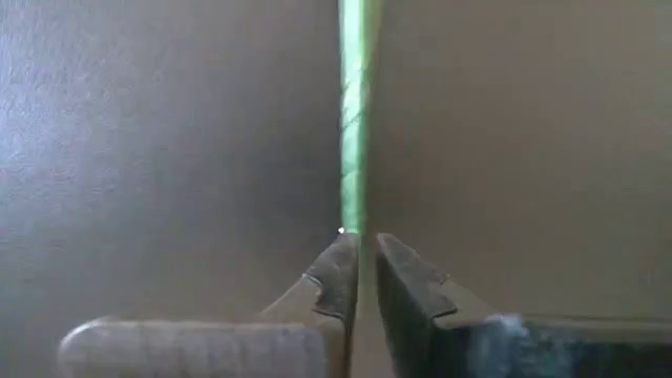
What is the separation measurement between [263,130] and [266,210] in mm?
27

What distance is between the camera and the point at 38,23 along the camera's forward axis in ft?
0.314

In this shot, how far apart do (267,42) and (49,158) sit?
0.076 m

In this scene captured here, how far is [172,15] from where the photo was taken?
9.9 centimetres

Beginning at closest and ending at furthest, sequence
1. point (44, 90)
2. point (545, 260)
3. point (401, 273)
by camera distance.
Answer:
point (401, 273) → point (44, 90) → point (545, 260)

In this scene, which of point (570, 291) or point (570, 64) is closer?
point (570, 64)

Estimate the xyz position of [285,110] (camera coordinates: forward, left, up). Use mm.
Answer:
(108, 17, 26)

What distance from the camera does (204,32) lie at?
0.100 meters

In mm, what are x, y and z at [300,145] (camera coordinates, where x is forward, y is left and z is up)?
(111, 12, 15)

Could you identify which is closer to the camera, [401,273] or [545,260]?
[401,273]

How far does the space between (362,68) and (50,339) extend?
5.54 inches

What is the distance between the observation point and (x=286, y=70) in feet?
0.346

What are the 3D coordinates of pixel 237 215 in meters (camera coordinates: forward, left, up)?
(0.114, 0.034, -0.008)

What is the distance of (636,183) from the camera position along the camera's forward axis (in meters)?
0.128

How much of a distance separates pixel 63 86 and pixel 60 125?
0.012 metres

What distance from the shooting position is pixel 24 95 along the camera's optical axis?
0.326 feet

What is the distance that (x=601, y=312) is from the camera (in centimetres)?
14.0

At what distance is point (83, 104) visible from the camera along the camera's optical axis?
102 mm

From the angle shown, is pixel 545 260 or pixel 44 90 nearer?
pixel 44 90

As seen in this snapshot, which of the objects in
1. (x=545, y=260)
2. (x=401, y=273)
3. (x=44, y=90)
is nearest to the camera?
(x=401, y=273)

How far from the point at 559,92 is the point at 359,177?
75 millimetres

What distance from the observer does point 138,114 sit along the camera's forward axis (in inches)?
4.09

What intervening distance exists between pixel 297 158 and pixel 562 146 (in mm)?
94
